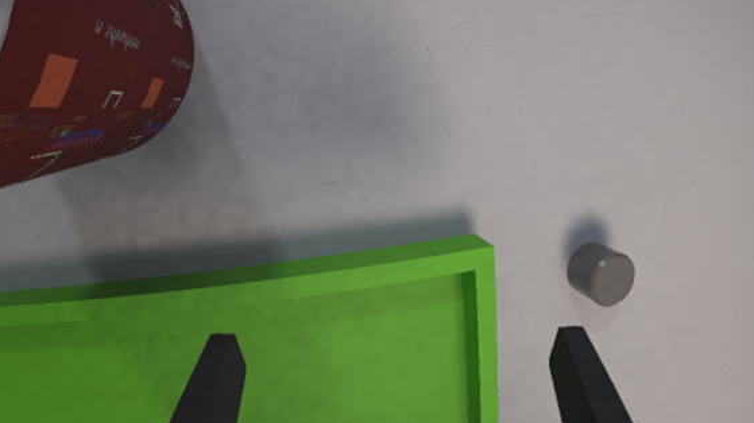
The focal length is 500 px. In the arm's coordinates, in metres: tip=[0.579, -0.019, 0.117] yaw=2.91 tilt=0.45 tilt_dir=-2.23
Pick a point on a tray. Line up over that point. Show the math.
Tray: pixel (316, 422)
Spot straight below the gripper: (360, 272)
Error right in the picture ≈ -0.018 m
Error up in the picture ≈ -0.067 m
Picture right, in the arm's axes = (cos(yaw), sin(yaw)) = (cos(2.91), sin(2.91)) = (-0.973, 0.230)
Picture up, in the arm's axes = (-sin(yaw), cos(yaw)) = (-0.230, -0.973)
Move = error right * picture right + error up * picture up = -0.018 * (-0.973, 0.230) + (-0.067) * (-0.230, -0.973) = (0.033, 0.061) m
Goal = tip + move = (0.579, -0.019) + (0.033, 0.061) = (0.612, 0.042) m
Length of the move = sqrt(0.033^2 + 0.061^2) = 0.069 m
Already lined up (within 0.02 m)? 0.069 >= 0.02, so no
